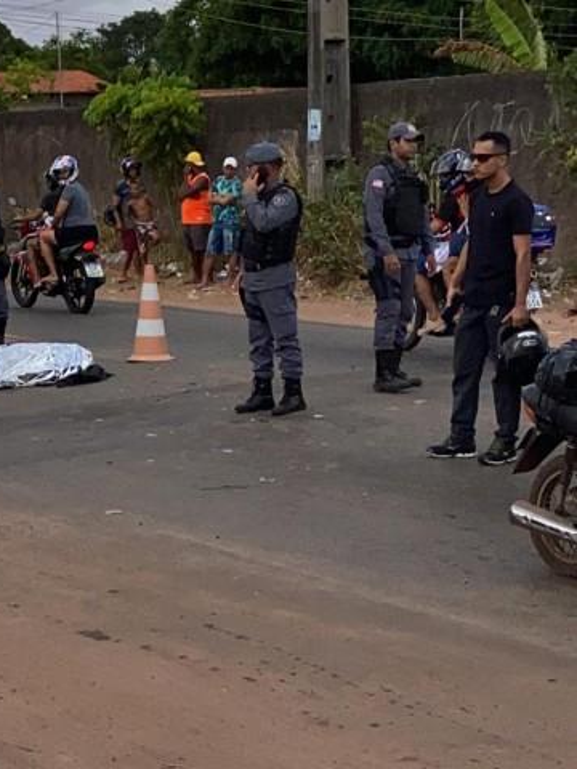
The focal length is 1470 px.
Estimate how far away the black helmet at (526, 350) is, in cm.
714.1
